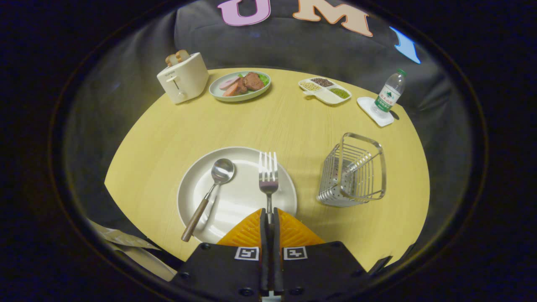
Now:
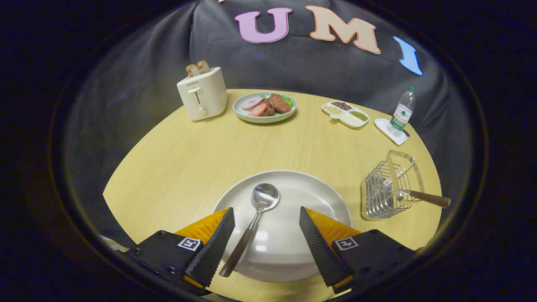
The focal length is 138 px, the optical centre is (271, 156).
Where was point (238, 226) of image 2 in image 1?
[199, 195]
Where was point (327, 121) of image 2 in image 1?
[301, 97]
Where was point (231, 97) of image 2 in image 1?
[211, 78]
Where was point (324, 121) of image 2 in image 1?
[298, 97]
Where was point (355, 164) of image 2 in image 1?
[321, 142]
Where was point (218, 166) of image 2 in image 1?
[191, 144]
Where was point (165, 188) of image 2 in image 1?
[151, 168]
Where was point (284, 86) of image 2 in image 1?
[266, 63]
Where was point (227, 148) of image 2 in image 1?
[200, 127]
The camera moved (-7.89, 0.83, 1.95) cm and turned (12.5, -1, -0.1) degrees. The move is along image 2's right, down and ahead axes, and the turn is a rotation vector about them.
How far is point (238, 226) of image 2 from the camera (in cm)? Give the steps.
Same point in image 1: (199, 195)
Lens distortion: too large to triangulate
Depth ≈ 18.8 cm
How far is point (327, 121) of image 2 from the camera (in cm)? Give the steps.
Same point in image 1: (301, 97)
Lens distortion: too large to triangulate
Depth ≈ 40.2 cm
